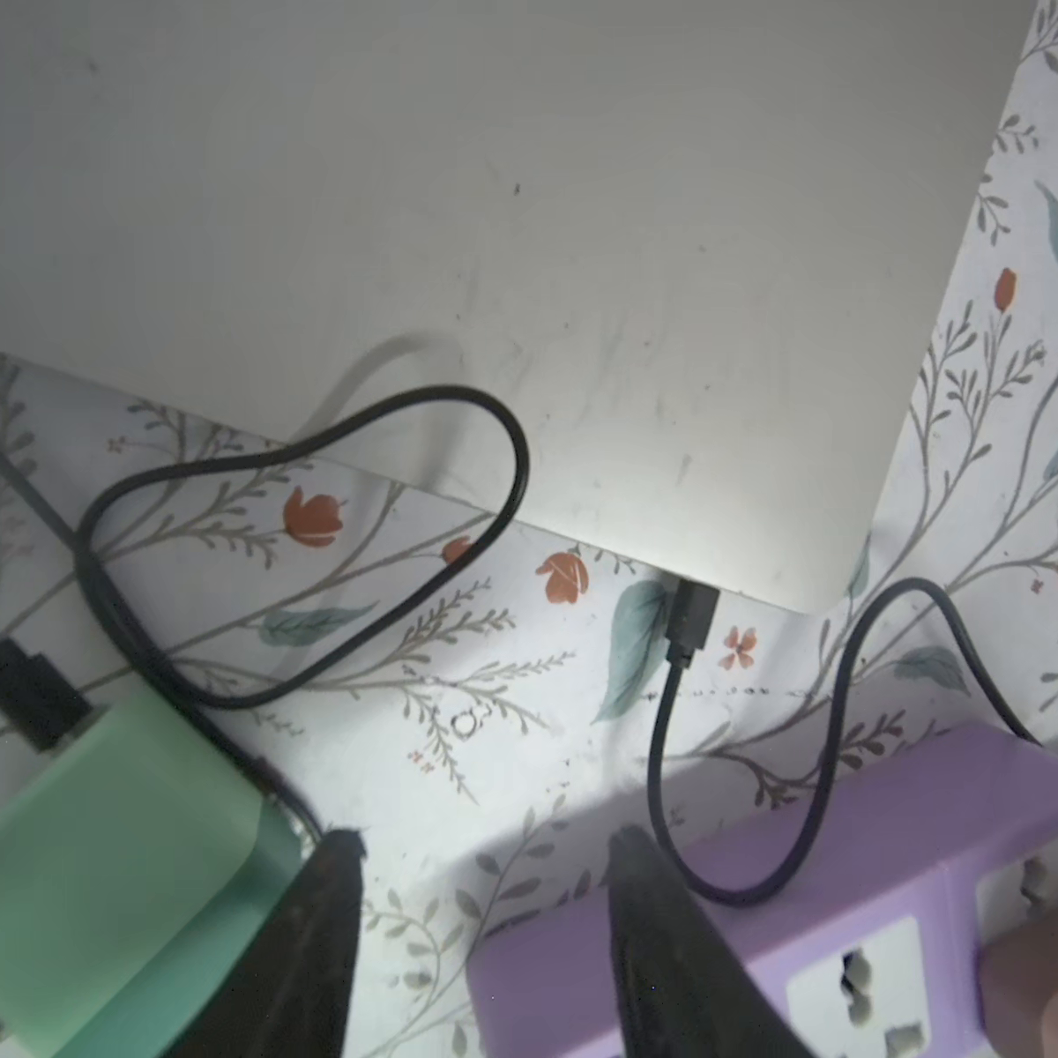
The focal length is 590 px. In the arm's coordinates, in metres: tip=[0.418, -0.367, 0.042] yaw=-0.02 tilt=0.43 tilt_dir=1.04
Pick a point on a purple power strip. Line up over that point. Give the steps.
Purple power strip: pixel (973, 799)
Where the gripper would land: (471, 767)
Error right in the picture: about 0.124 m
Error up in the picture: about -0.019 m
Picture right, in the arm's axes = (cos(yaw), sin(yaw)) = (cos(-0.02), sin(-0.02)) = (1.000, -0.020)
Picture up, in the arm's axes = (-sin(yaw), cos(yaw)) = (0.020, 1.000)
Move = error right * picture right + error up * picture up = 0.124 * (1.000, -0.020) + (-0.019) * (0.020, 1.000) = (0.124, -0.021) m
Target = tip + move = (0.418, -0.367) + (0.124, -0.021) = (0.542, -0.388) m
Length of the move = sqrt(0.124^2 + (-0.021)^2) = 0.126 m
Lined up before moving (within 0.02 m)? 0.126 >= 0.02, so no
